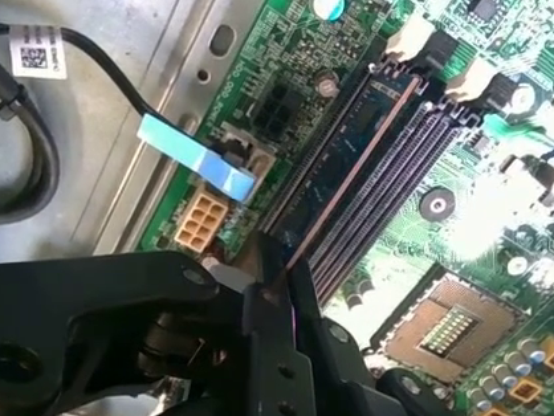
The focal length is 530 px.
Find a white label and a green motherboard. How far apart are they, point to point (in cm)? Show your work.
White label: at (36, 45), depth ≈ 13.5 cm
Green motherboard: at (525, 289), depth ≈ 19.2 cm
Offset across the image ≈ 16.9 cm
Depth offset = 19.2 − 13.5 = 5.7 cm
Straight-line distance = √(offset across the image² + depth offset²) = √(16.9² + 5.7²) = 17.8 cm
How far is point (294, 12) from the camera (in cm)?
14.2
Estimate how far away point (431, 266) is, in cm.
18.6
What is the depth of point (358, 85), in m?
0.145
